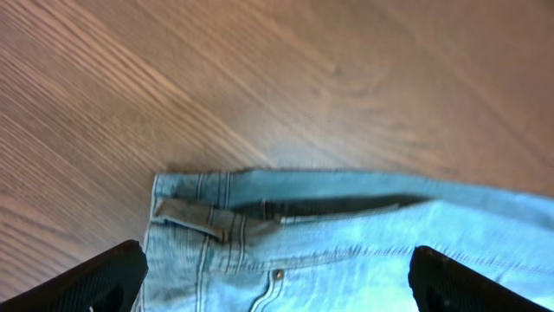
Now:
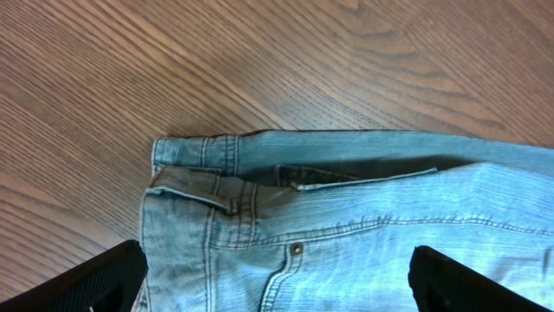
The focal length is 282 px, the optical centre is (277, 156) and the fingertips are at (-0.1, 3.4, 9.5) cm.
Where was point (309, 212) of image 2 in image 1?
[290, 241]
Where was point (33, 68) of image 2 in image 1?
[54, 106]
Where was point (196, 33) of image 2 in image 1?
[199, 84]
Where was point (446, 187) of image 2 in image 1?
[406, 222]
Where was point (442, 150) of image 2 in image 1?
[405, 188]
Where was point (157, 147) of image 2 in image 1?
[158, 181]
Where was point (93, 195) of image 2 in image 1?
[94, 222]
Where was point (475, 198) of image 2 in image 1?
[432, 231]
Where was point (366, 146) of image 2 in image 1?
[340, 185]
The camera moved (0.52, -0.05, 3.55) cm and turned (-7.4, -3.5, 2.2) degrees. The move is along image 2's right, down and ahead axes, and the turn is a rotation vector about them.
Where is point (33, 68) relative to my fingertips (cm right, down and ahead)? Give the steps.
Match in image 1: (54, 106)
Lens distortion: small
With the camera's turn undone = (54, 106) rotated by (7.4, 3.5, -2.2) degrees = (72, 79)
Shift in x = 72 - 33 = 39 px
Pixels from centre = 72 - 277 = -205 px
Depth = (focal length * move right - pixels from centre * move ahead) / shift = (282 * 0.52 - (-205) * 3.55) / 39 = (146.64 - (-727.75)) / 39 = 874.39 / 39 = 22.4 cm
Right of the camera ≈ -19.7 cm
Down from the camera ≈ -7.1 cm
Offset = (right, down, depth) - fingertips = (-19.7, -7.1, 22.4) - (-0.1, 3.4, 9.5) = (-19.6, -10.5, 12.9) cm
If I closed now, would that point be between the fingertips? no
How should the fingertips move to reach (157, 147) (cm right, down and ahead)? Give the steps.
Match in image 1: (158, 181)
Lens distortion: small
With the camera's turn undone = (158, 181) rotated by (7.4, 3.5, -2.2) degrees = (179, 148)
Shift in x = 179 - 157 = 22 px
Pixels from centre = 179 - 277 = -98 px
Depth = (focal length * move right - pixels from centre * move ahead) / shift = (282 * 0.52 - (-98) * 3.55) / 22 = (146.64 - (-347.9)) / 22 = 494.54 / 22 = 22.5 cm
Right of the camera = (x - centre x) * depth / focal length = (157 - 277) * 22.5 / 282 = -9.6 cm
Down from the camera = (y - centre y) * depth / focal length = (147 - 156) * 22.5 / 282 = -0.7 cm
Offset = (right, down, depth) - fingertips = (-9.6, -0.7, 22.5) - (-0.1, 3.4, 9.5) = (-9.5, -4.1, 13.0) cm
If I closed now, would that point be between the fingertips? no
